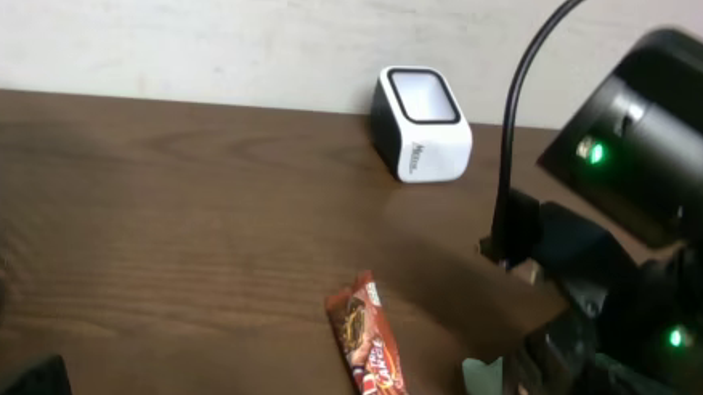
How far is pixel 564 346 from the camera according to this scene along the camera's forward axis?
10.01 inches

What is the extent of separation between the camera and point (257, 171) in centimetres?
53.6

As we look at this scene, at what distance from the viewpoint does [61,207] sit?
17.06 inches

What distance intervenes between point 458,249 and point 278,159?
0.685 ft

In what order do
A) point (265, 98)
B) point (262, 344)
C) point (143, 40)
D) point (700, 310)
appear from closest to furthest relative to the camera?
1. point (700, 310)
2. point (262, 344)
3. point (143, 40)
4. point (265, 98)

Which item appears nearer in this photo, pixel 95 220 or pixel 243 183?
pixel 95 220

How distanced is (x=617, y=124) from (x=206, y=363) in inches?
11.24

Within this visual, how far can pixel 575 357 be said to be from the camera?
251mm

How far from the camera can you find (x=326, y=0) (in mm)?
585

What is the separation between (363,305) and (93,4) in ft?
1.417

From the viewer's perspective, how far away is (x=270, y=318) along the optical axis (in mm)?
391

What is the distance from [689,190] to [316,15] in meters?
0.476

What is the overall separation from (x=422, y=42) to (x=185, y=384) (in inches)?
18.77

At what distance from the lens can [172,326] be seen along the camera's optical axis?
1.198 ft

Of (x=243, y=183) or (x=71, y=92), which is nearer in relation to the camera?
(x=243, y=183)

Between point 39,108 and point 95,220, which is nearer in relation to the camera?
point 95,220

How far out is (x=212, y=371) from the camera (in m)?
0.345

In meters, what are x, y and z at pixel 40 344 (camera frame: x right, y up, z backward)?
(-0.207, -0.098, -0.331)

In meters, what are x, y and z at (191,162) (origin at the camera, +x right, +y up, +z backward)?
(-0.164, 0.035, -0.524)

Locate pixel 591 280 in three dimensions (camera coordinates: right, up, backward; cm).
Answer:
(12.3, -4.3, -27.5)

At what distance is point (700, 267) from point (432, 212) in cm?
33.3

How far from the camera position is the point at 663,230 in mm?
202

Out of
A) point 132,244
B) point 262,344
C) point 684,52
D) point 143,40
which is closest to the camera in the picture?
point 684,52
